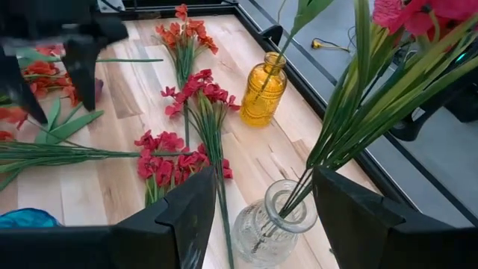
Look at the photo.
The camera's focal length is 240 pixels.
1. Which one, up or down in the camera frame, makes the tool point straight at the vase at (264, 235)?
Down.
2. Along the gripper's pointing direction, how far is the fingertip plane from the vase at (264, 235)?
Approx. 9.9 centimeters.
